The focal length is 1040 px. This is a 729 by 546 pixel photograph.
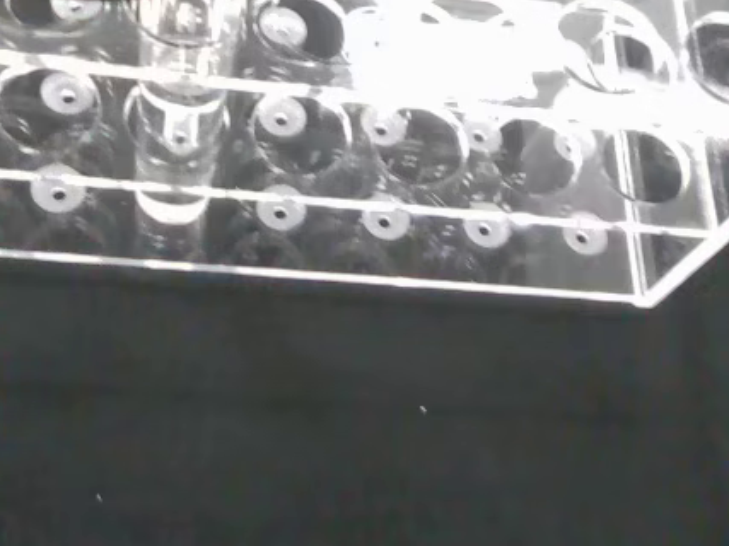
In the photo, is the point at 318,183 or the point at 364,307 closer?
the point at 318,183

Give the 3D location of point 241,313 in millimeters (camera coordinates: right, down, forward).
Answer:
(-27, 9, 225)

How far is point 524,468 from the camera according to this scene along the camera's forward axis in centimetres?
22.4

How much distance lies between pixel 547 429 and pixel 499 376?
0.051 ft

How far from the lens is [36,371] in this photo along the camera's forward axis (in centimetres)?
21.0

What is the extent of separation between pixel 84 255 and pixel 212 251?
0.027m

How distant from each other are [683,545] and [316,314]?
0.306ft

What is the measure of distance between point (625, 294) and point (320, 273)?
72 mm

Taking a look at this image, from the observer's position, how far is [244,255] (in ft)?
0.752

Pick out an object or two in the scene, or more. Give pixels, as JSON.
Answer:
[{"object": "clear tube", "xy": [178, 121]}]

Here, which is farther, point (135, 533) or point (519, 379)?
point (519, 379)

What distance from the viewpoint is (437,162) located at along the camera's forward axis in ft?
0.696

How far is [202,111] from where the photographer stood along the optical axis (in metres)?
0.188

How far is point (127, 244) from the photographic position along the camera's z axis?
225mm

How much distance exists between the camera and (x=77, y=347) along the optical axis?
8.44 inches

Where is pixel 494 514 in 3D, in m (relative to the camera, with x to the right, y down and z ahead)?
(0.027, 0.051, 0.218)

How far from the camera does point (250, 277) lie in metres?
0.229
